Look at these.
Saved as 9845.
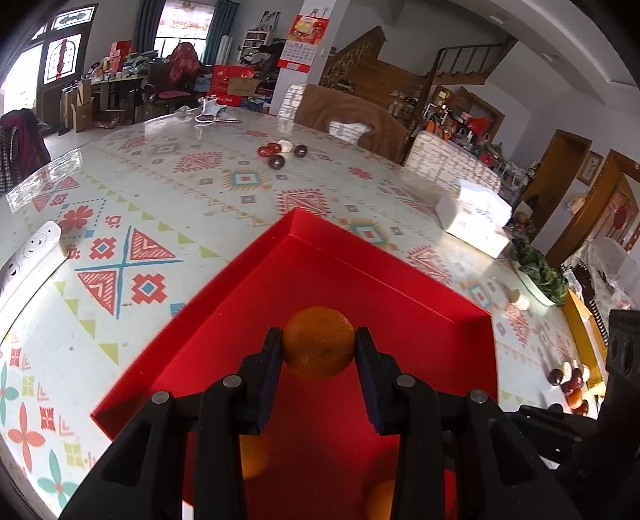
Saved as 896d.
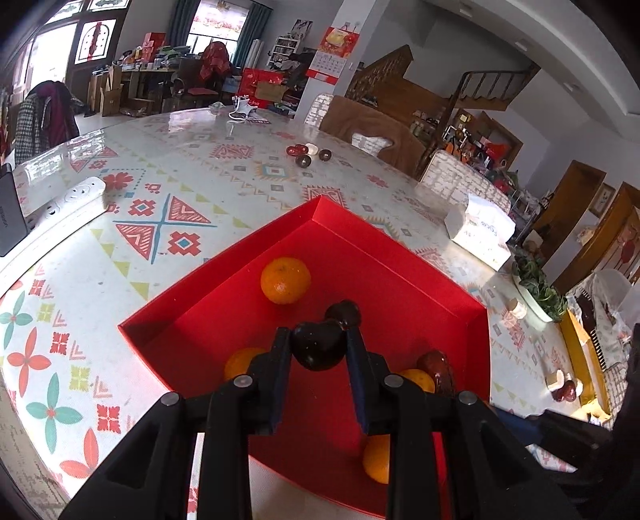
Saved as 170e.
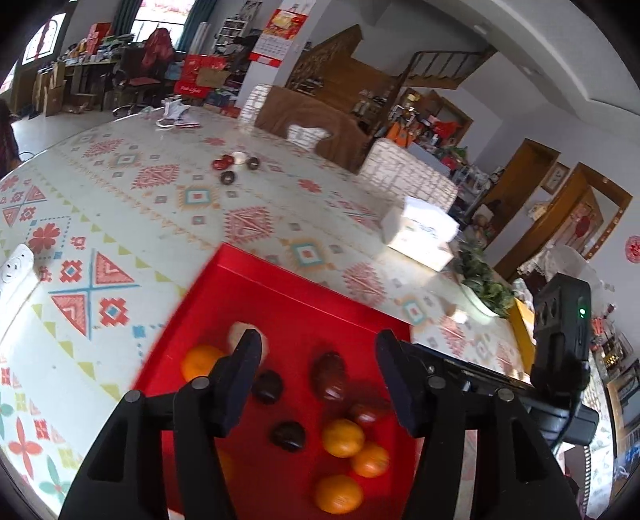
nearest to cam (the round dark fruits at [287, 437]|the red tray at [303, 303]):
The round dark fruits.
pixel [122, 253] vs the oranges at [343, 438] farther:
Pixel [122, 253].
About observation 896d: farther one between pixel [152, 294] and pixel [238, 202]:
Pixel [238, 202].
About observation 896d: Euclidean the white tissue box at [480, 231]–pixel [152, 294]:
19.6 in.
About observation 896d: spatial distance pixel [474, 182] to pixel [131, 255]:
41.2 in.
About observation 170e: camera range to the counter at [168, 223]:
10.4 in.
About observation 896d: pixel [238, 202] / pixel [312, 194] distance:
4.6 in.
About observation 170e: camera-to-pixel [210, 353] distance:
6.3 in.
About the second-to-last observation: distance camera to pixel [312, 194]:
13.5 in.
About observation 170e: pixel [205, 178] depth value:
14.1 in.
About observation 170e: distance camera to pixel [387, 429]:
8.0 in.
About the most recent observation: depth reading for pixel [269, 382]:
6.9 in.
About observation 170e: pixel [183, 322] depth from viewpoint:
7.6 in.
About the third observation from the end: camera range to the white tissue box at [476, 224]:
14.4 in.
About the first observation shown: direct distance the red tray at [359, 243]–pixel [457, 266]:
7.8 in.
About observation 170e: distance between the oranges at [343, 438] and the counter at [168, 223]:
11.8 in.
